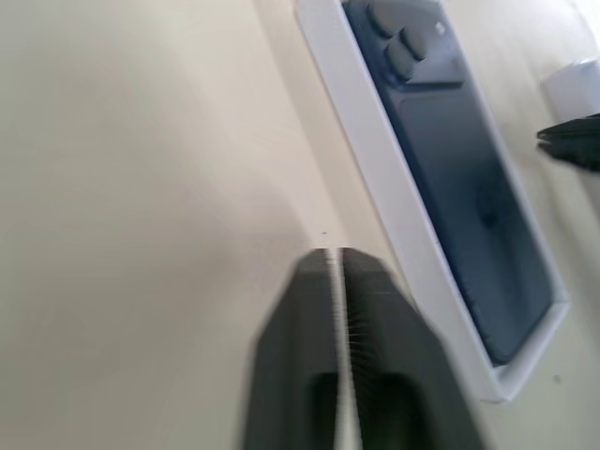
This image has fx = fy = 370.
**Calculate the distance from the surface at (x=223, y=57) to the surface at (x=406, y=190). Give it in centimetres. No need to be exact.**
Just about 8 cm.

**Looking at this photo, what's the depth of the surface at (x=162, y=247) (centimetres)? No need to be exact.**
It's 9 cm away.

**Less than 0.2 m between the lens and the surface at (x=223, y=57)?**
yes

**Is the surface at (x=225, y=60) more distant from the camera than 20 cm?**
no

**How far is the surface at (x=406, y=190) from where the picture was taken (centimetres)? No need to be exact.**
Roughly 13 cm from the viewpoint.

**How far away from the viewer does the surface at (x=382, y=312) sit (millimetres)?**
Estimated at 68 mm.

